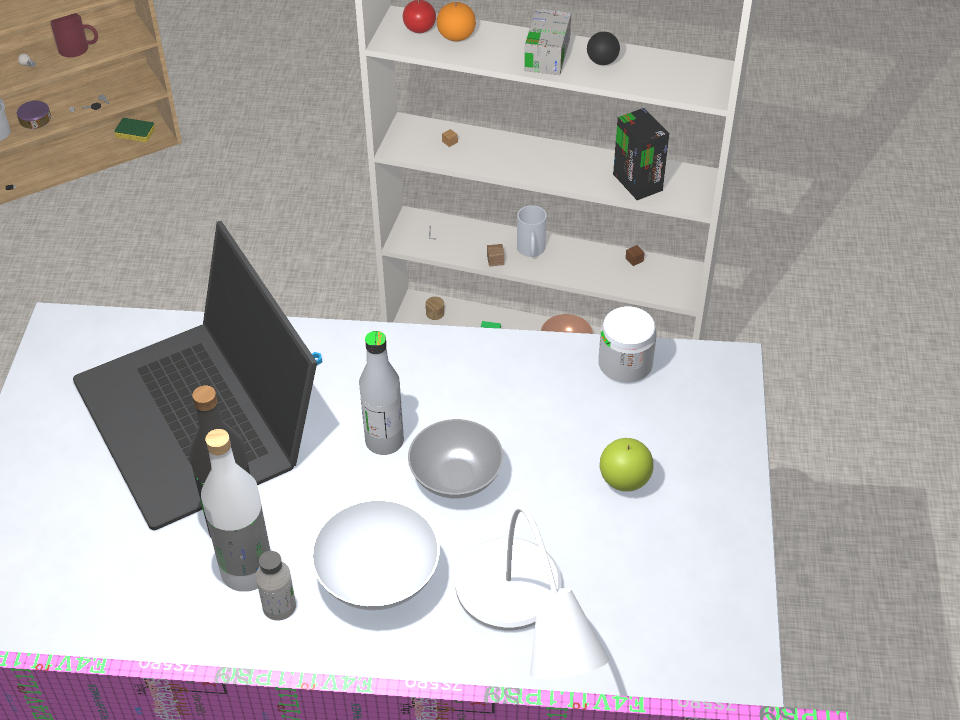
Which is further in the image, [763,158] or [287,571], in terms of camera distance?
[763,158]

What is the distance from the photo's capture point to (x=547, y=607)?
170.2 cm

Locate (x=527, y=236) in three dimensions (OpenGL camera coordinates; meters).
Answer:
(0.109, 0.284, -3.326)

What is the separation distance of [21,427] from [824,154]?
8.406 ft

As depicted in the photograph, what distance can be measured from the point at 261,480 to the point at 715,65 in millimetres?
1343

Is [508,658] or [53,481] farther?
[53,481]

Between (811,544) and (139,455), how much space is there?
1.611 metres

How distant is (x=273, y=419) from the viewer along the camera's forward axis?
2.215 metres

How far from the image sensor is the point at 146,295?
12.188 feet

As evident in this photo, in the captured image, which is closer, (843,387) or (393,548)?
(393,548)

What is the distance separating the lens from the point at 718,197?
9.812 ft

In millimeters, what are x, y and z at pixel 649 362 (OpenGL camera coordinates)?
(269, -4, -2294)

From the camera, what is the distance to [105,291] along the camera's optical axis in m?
3.726

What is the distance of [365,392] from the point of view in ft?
6.957

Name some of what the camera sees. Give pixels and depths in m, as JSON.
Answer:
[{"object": "bowl", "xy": [375, 554], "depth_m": 2.092}]

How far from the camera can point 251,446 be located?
221.7 cm

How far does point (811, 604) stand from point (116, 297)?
6.170ft

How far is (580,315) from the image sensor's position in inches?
144.01
